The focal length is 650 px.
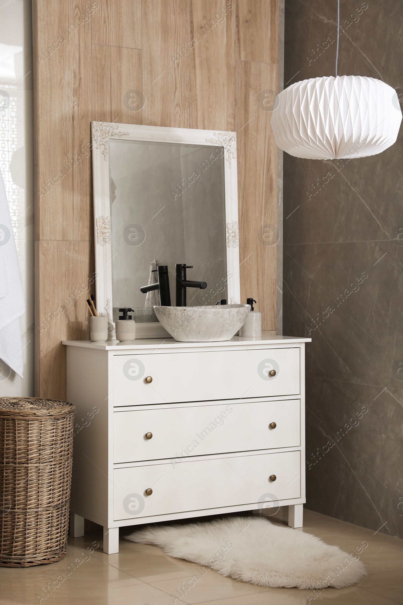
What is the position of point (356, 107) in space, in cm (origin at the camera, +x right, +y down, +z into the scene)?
(46, -59, 194)

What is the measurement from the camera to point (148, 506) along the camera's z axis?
8.05 feet

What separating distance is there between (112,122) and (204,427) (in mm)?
1381

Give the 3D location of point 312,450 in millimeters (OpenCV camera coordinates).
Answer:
(554, 737, 3215)

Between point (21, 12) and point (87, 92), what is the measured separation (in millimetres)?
420

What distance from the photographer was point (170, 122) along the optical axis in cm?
299

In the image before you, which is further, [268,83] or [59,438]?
[268,83]

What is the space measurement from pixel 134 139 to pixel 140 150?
0.06 m

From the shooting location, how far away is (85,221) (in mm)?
2799

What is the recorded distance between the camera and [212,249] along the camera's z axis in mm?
3025

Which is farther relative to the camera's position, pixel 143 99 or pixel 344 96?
pixel 143 99

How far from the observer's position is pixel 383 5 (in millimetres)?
2795

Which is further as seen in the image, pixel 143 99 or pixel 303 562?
pixel 143 99

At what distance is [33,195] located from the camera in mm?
2754

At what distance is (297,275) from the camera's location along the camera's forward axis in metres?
3.33

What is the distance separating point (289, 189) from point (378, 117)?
144cm

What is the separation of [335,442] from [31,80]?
6.98 ft

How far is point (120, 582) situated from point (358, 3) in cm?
263

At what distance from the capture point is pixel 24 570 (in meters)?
2.29

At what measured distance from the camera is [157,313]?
2656 mm

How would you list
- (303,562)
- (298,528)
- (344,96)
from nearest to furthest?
(344,96), (303,562), (298,528)

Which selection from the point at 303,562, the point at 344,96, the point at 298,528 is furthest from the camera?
the point at 298,528

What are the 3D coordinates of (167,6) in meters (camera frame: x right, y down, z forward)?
(-0.16, -1.36, 2.97)
